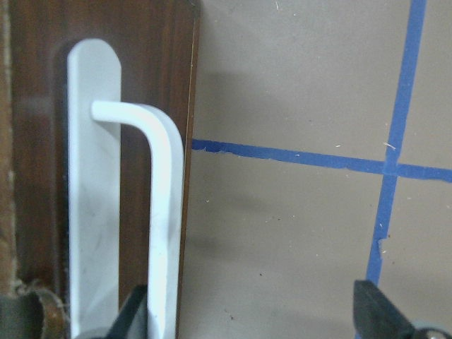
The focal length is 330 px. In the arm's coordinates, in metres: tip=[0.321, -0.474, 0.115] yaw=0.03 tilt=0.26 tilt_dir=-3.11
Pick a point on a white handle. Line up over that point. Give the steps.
White handle: pixel (96, 109)
Where the gripper would land: (279, 225)
Offset right in the picture ≈ -0.056 m
Offset up in the picture ≈ 0.087 m
Picture right, in the arm's axes = (cos(yaw), sin(yaw)) = (cos(0.03), sin(0.03)) = (1.000, 0.030)
Picture up, in the arm's axes = (-sin(yaw), cos(yaw)) = (-0.030, 1.000)
Move = offset right * picture right + offset up * picture up = -0.056 * (1.000, 0.030) + 0.087 * (-0.030, 1.000) = (-0.059, 0.085) m
Goal = tip + move = (0.321, -0.474) + (-0.059, 0.085) = (0.262, -0.389) m
Distance to move = sqrt((-0.059)^2 + 0.085^2) = 0.103 m
Lined up already (within 0.02 m)? 0.103 >= 0.02, so no
